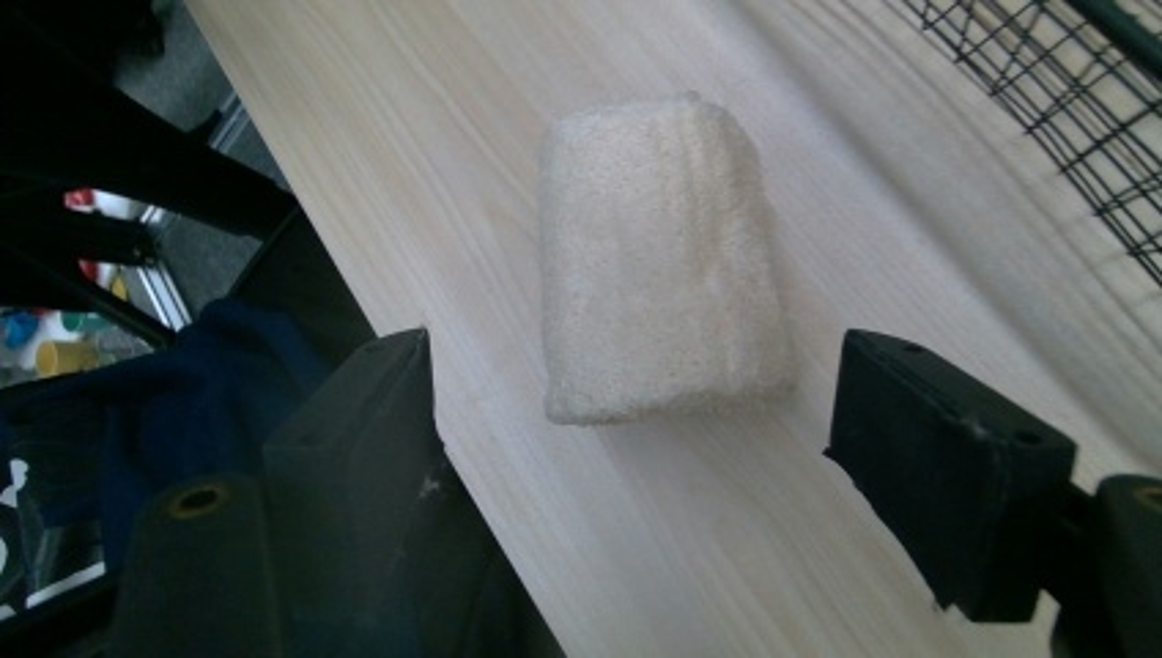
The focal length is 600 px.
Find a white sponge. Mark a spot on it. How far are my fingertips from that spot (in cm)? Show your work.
Where the fingertips would meet: pixel (627, 363), depth ≈ 11.2 cm
White sponge: pixel (664, 316), depth ≈ 13.4 cm
Ahead = object depth - fingertip depth = 13.4 - 11.2 = 2.2 cm
Right of the fingertips ≈ 1.0 cm
Down from the fingertips ≈ -0.9 cm
Total distance = √(ahead² + right² + down²) = √(2.2² + 1.0² + (-0.9)²) = 2.6 cm
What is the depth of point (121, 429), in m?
0.334
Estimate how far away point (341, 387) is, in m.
0.079
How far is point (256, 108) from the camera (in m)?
0.282
